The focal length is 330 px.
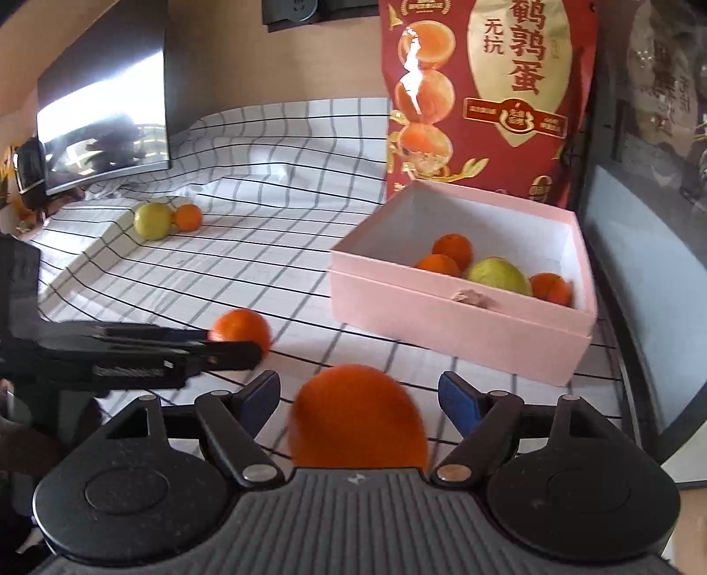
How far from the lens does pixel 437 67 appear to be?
30.7 centimetres

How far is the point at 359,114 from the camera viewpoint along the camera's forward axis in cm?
46.5

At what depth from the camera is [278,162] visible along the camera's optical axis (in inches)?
19.28

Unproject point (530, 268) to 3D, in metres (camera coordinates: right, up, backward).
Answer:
(0.193, 0.034, -0.331)

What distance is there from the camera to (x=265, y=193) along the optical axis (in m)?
0.499

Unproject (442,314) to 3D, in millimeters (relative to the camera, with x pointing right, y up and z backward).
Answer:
(59, -11, -225)

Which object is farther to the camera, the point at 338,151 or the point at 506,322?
the point at 338,151

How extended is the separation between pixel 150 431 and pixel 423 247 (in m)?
0.349

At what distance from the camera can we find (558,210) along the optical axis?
310mm

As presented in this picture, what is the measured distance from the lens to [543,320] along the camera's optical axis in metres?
0.188

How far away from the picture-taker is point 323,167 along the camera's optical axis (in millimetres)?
485

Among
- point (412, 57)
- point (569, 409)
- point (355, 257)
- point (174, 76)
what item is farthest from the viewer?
point (174, 76)

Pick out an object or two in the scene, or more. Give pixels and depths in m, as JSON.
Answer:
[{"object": "monitor", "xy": [106, 102], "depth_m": 0.444}, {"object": "pink box", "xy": [455, 330], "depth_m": 0.226}, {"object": "lemon", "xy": [153, 220], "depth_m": 0.422}, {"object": "red bag", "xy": [486, 97], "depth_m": 0.296}]

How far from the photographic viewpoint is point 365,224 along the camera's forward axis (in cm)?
28.6

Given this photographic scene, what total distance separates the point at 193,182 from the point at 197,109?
17.1 cm

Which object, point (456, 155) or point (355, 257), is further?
point (456, 155)

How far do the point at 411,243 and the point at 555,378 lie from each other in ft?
0.761

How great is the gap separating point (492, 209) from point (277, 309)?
0.260 m
